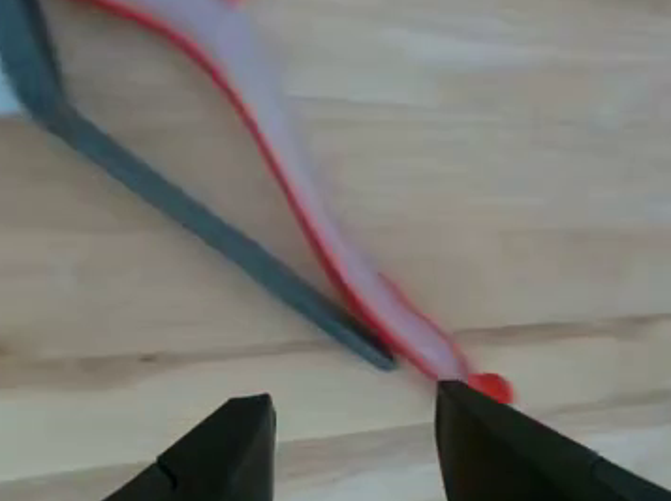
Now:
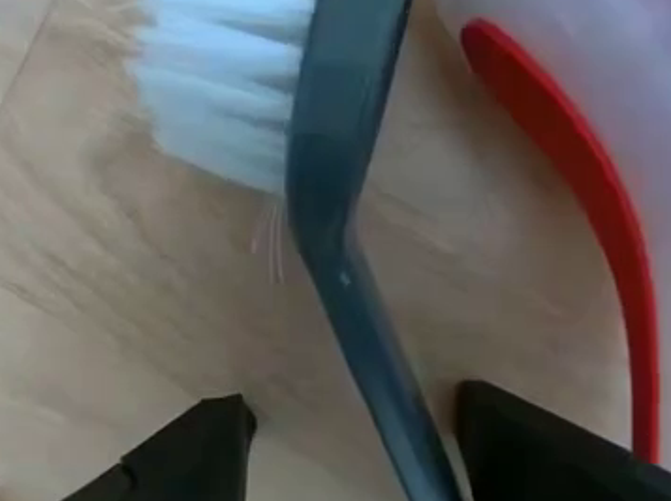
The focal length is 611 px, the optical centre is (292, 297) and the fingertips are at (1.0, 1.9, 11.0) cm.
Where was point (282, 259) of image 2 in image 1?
[46, 143]
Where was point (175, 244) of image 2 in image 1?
out of view
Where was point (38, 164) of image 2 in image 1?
out of view
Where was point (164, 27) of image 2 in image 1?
out of view
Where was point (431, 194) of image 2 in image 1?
[100, 66]
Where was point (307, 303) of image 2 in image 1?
[74, 158]
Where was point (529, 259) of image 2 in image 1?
[166, 76]
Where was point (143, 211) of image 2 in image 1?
out of view
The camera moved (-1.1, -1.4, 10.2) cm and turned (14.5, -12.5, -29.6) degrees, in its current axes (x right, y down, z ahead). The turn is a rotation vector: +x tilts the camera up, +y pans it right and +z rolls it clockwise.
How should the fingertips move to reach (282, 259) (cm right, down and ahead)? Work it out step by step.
Same point in image 1: (46, 143)
Lens distortion: small, but the point shifts too little to triangulate reliably
Depth ≈ 10.2 cm
Right of the camera = (x - centre x) · depth / focal length = (282 - 292) · 10.2 / 611 = -0.2 cm
Down from the camera = (y - centre y) · depth / focal length = (259 - 297) · 10.2 / 611 = -0.6 cm
Offset = (right, down, depth) - fingertips = (-0.2, -0.6, 10.2) - (1.0, 1.9, 11.0) = (-1.2, -2.5, -0.8) cm
Between the fingers? no
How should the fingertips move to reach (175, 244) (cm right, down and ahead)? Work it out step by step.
Same point in image 1: out of view, so can't triangulate
Depth ≈ 10.2 cm
Right of the camera = (x - centre x) · depth / focal length = (175 - 292) · 10.2 / 611 = -2.0 cm
Down from the camera = (y - centre y) · depth / focal length = (244 - 297) · 10.2 / 611 = -0.9 cm
Offset = (right, down, depth) - fingertips = (-2.0, -0.9, 10.2) - (1.0, 1.9, 11.0) = (-3.0, -2.8, -0.8) cm
Between the fingers? no
